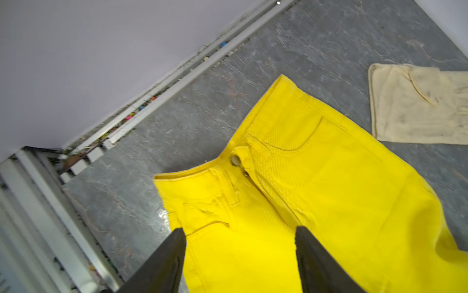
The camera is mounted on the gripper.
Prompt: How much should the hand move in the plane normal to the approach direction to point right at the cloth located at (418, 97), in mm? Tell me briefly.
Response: You'd move 335 mm to the right and 25 mm up.

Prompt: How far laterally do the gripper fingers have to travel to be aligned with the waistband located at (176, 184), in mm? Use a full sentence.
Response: Laterally, the waistband located at (176, 184) lies away from the gripper tips by 84 mm to the left.

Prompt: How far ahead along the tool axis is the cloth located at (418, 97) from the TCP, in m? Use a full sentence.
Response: The remaining forward travel before the fingers are even with the cloth located at (418, 97) is 0.242 m.

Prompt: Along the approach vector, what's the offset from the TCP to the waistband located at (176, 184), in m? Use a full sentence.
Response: Looking down the gripper's axis, the fingertips are behind the waistband located at (176, 184) by 0.121 m.

